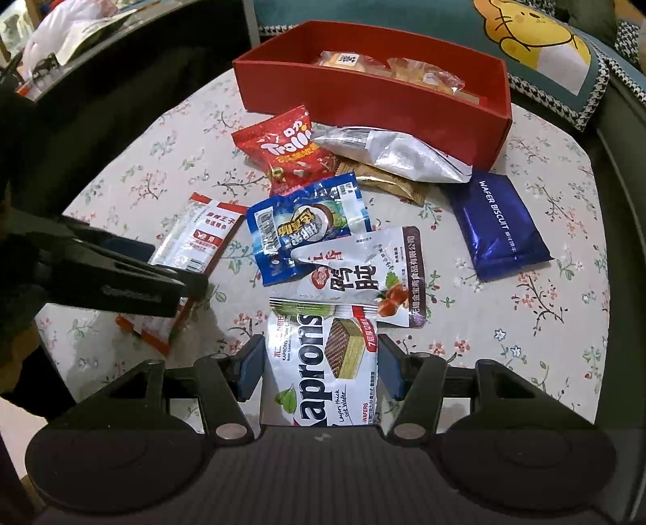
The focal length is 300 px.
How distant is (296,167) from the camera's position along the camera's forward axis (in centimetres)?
24.1

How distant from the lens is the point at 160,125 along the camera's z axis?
13.21 inches

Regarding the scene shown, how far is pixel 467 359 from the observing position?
180 millimetres

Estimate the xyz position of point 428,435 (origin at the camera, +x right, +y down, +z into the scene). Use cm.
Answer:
(2.3, 3.4, 5.4)

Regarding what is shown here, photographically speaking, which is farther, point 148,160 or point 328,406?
point 148,160

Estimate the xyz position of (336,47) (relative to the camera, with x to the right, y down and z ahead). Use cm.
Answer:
(2.2, -33.9, 36.1)

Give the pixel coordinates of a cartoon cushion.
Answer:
(537,45)

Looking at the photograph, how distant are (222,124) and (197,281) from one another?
0.227m

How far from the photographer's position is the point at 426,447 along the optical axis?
5.1 centimetres

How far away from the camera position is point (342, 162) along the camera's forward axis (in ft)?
0.828

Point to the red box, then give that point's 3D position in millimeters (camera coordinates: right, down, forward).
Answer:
[363, 109], at (40, -157, 258)

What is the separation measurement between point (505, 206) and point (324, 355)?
201mm

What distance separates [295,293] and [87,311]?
0.648 feet

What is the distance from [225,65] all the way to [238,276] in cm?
58.3

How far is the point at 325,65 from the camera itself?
0.290m

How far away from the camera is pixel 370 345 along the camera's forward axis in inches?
5.40

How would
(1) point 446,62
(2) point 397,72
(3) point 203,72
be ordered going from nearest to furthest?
(2) point 397,72 → (1) point 446,62 → (3) point 203,72

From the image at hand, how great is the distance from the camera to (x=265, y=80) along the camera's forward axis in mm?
270

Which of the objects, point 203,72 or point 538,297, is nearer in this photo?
point 538,297
